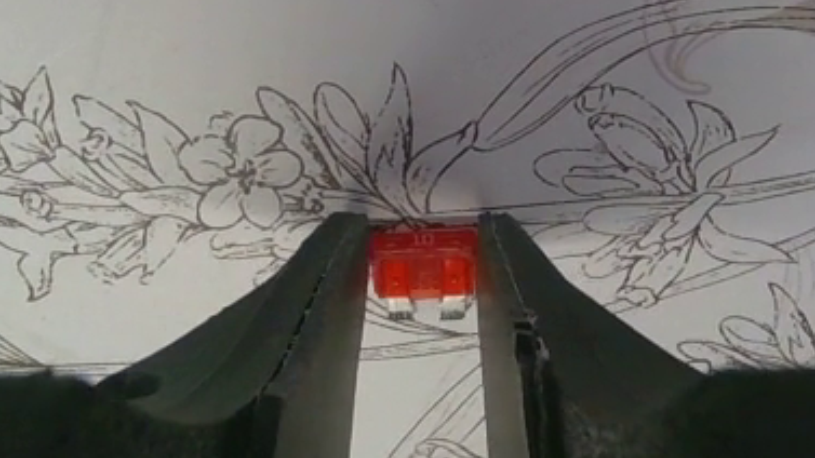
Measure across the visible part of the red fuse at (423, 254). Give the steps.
Physical size ≈ 1.3 cm
Edge pixels: (422, 298), (424, 227)
Size in pixels = √((424 − 422)² + (298 − 227)²) = 71 px
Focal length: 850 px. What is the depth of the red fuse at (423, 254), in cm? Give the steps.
Depth = focal length × physical size ÷ size in pixels = 850 × 1.3 ÷ 71 = 15.6 cm
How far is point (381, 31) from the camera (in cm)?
13.6
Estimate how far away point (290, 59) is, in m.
0.138
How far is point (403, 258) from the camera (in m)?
0.148
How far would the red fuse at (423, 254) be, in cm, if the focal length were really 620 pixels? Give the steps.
Depth = focal length × physical size ÷ size in pixels = 620 × 1.3 ÷ 71 = 11.4 cm
